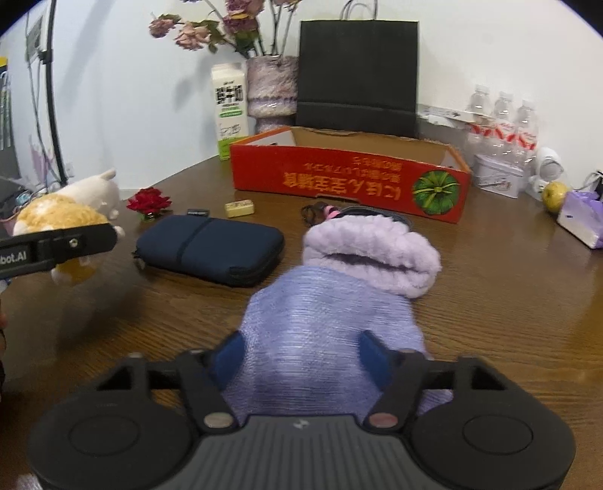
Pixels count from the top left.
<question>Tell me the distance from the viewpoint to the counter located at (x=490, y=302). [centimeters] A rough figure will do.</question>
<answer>20 centimeters</answer>
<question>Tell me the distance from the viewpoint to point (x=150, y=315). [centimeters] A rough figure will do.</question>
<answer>19 centimeters</answer>
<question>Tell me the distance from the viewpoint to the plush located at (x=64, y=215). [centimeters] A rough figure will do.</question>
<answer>13 centimeters</answer>
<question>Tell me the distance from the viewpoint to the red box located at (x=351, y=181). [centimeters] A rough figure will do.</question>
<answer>33 centimeters</answer>
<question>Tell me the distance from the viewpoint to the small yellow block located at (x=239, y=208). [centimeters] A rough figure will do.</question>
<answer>32 centimeters</answer>
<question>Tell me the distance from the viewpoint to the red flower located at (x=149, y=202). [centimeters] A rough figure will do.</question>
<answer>32 centimeters</answer>
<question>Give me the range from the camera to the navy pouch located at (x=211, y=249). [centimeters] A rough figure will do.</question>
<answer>21 centimeters</answer>
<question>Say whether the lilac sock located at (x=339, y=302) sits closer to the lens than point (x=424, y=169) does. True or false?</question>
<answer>true</answer>
